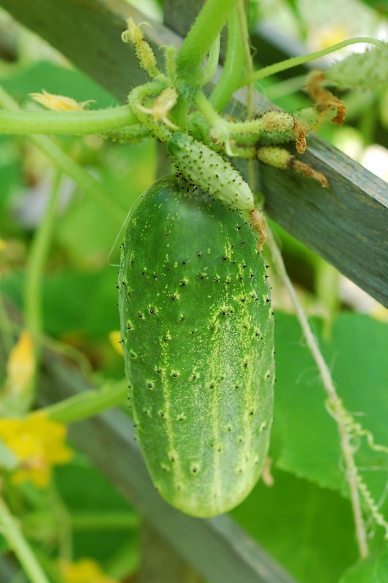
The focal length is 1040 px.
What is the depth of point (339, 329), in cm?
49.3
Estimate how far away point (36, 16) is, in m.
0.439
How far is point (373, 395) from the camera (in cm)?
47.1
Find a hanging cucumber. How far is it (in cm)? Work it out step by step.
Pixel: (198, 347)
Endpoints: (174, 175), (212, 514)
Size in pixels = sqrt((212 - 174)^2 + (514 - 175)^2) = 341 px
Actual size: about 11.3 cm
Distance = focal length * actual size / size in pixels = 1040 * 11.3 / 341 = 34.5 cm
